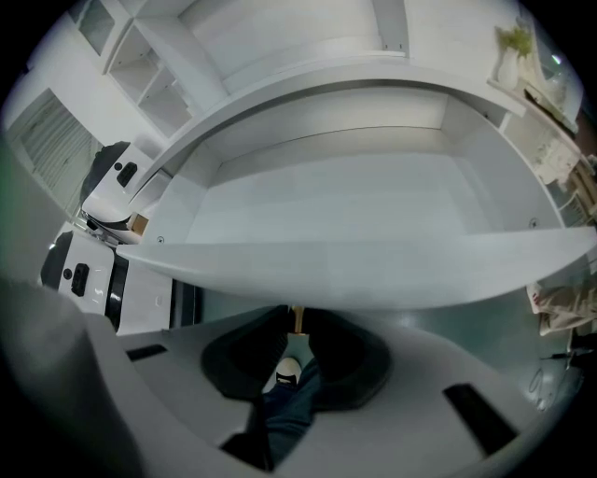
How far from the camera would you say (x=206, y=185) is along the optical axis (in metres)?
0.290

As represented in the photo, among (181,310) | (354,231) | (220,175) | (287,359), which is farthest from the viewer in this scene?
(181,310)

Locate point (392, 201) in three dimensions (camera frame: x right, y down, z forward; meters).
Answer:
(0.115, -0.045, 0.150)

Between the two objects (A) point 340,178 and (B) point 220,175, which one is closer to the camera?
(A) point 340,178

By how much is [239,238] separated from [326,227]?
0.420ft

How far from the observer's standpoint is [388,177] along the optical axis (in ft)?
0.529

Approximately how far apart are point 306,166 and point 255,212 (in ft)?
0.359

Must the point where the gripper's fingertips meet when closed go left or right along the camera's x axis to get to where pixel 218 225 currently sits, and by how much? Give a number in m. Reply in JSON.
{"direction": "left", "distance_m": 0.133}

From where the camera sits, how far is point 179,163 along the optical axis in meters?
0.223

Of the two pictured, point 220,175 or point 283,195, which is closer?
point 283,195

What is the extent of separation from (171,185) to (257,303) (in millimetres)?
775

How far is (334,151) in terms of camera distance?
20.4cm

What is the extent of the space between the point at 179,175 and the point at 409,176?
1.331 feet

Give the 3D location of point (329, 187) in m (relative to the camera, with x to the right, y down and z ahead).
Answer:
(0.044, -0.070, 0.185)

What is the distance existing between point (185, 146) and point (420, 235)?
1.086 ft

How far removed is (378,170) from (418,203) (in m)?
0.071

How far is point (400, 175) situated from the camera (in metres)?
0.156

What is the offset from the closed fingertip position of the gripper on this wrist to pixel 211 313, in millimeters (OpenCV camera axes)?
(-637, 509, 775)

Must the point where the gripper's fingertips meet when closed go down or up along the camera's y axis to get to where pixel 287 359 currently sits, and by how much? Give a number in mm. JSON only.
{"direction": "down", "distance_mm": 586}

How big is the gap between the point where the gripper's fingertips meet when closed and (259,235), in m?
0.113

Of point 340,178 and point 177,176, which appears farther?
point 177,176

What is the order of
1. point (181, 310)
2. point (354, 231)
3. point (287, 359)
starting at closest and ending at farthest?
1. point (354, 231)
2. point (287, 359)
3. point (181, 310)

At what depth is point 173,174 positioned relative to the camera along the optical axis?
0.228m

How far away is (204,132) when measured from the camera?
138 mm

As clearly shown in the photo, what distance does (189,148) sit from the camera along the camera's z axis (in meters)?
0.224

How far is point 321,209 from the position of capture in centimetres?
17.6

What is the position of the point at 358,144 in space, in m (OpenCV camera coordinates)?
(0.099, -0.152, 0.194)
